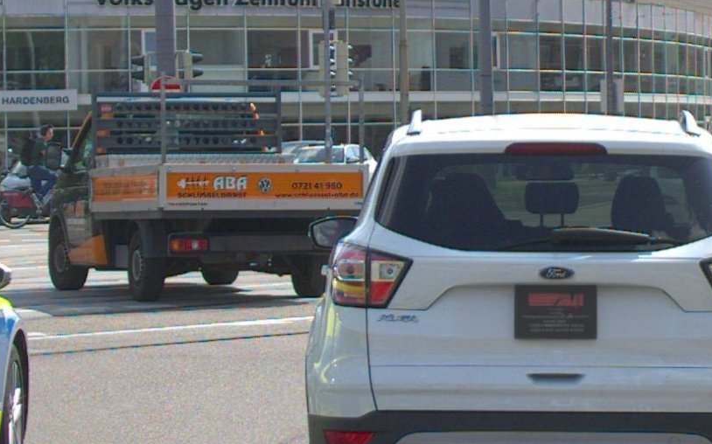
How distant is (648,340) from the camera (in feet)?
33.0

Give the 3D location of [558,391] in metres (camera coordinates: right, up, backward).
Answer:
(0.68, -0.57, -10.12)

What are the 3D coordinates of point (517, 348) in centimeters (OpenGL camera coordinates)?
(54, -42, -1012)

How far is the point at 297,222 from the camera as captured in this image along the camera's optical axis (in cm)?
2897

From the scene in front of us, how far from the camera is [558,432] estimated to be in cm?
1007

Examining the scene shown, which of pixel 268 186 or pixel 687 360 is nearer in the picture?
pixel 687 360

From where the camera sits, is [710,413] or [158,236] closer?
[710,413]

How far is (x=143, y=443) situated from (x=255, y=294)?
522 inches

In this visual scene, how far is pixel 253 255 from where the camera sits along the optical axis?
27238 mm

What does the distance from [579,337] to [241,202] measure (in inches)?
662

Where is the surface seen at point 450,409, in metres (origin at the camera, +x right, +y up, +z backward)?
(0.32, -0.63, -10.12)

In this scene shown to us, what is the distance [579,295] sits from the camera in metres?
10.1

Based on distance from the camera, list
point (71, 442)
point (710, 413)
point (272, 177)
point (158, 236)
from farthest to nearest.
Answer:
point (158, 236), point (272, 177), point (71, 442), point (710, 413)

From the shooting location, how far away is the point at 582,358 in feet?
33.1

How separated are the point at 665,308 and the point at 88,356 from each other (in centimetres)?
1121

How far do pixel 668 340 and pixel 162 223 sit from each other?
1918cm

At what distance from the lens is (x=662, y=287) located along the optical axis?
10.1 metres

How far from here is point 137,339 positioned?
890 inches

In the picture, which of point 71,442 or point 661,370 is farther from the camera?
point 71,442

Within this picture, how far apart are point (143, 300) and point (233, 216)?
149cm

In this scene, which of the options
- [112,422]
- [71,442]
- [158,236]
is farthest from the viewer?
[158,236]

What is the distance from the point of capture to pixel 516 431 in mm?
10089

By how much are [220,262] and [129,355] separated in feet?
24.9
